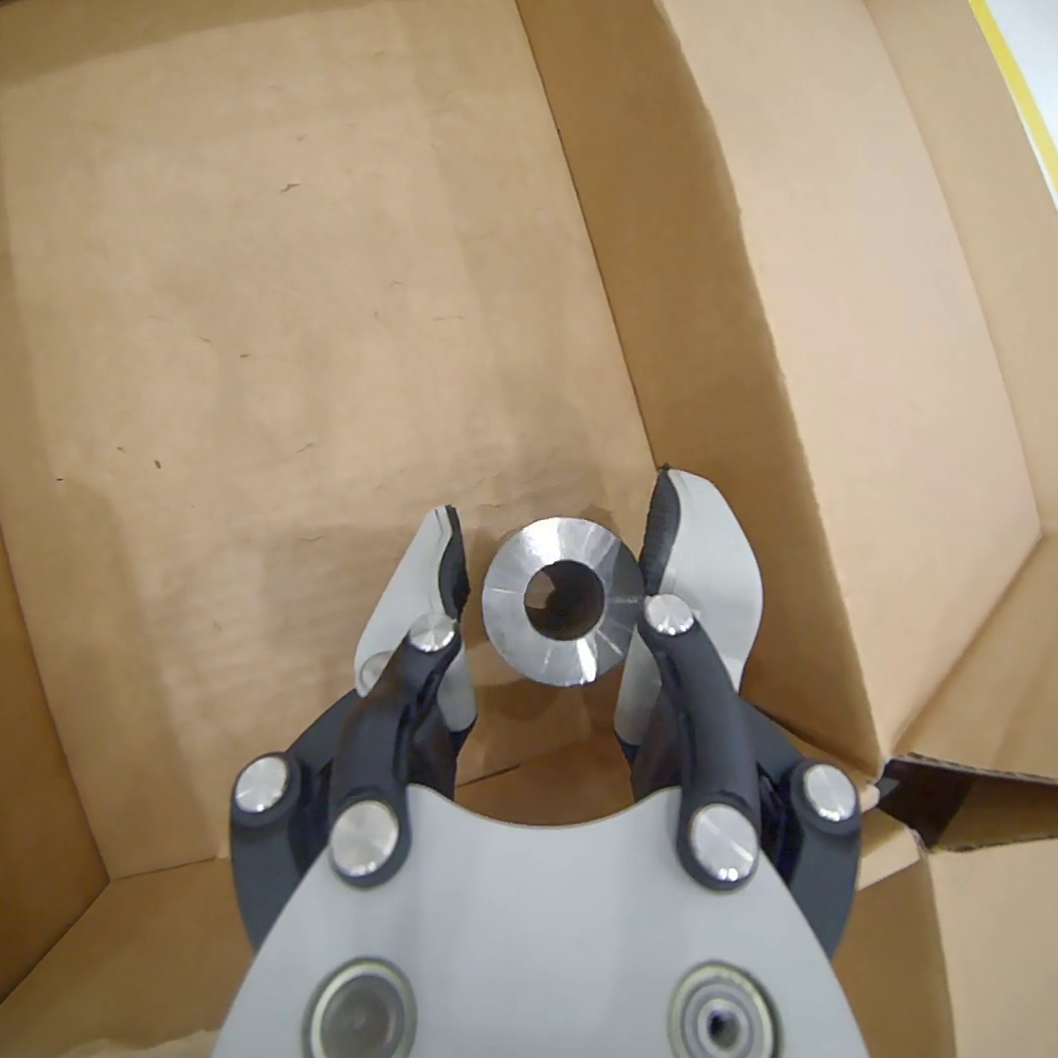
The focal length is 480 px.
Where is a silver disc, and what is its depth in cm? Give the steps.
Position in the image: (587, 611)
Edges: (534, 679), (587, 520)
Size in the image = sqrt((587 - 534)^2 + (679 - 520)^2) = 168 px
True size: about 3.6 cm
Depth = focal length * true size / size in the image = 480 * 3.6 / 168 = 10.3 cm
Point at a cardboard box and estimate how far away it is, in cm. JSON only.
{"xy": [294, 277], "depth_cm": 15.1}
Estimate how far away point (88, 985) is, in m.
0.094
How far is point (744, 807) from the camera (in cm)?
6.1
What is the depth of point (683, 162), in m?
0.113
